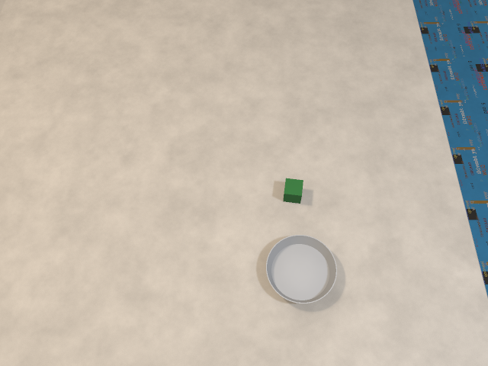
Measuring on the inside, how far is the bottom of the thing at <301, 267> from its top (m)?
0.020
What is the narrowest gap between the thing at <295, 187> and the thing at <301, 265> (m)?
0.074
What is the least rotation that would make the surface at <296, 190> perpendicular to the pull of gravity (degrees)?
0
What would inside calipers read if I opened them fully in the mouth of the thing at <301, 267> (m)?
0.117
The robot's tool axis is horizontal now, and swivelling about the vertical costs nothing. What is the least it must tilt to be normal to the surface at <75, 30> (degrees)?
90
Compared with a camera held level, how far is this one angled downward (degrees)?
62
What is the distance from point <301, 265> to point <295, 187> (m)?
0.143
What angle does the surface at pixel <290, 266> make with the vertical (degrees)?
90
